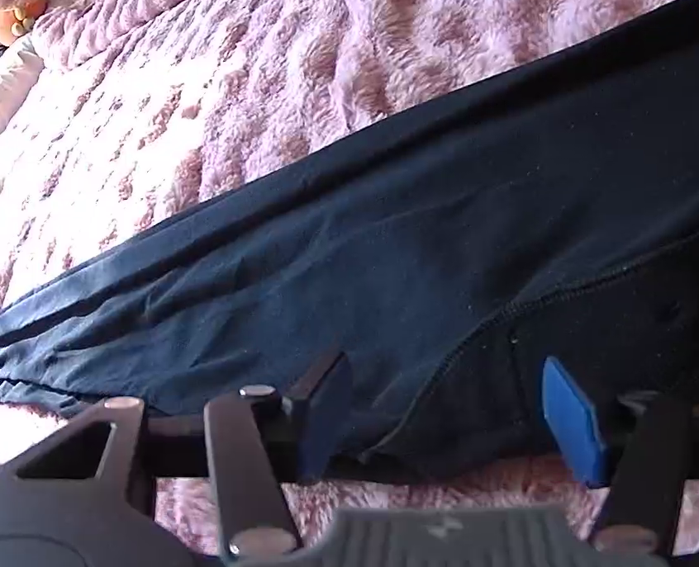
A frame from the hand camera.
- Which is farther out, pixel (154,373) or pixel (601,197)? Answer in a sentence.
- Looking at pixel (154,373) and pixel (601,197), the one further back is pixel (154,373).
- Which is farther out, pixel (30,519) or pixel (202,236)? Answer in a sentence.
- Looking at pixel (30,519) and pixel (202,236), the one further back is pixel (202,236).
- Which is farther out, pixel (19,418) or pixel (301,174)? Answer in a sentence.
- Looking at pixel (19,418) and pixel (301,174), the one further back is pixel (19,418).
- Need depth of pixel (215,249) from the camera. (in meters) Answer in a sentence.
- Measured from the camera, pixel (215,249) is 0.417 meters away.
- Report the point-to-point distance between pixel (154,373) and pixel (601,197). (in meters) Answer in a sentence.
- The direct distance between pixel (154,373) and pixel (601,197) works out to 0.285 meters.
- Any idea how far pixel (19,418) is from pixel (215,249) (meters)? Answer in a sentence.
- The actual distance between pixel (19,418) and pixel (215,249) is close to 0.282 meters.
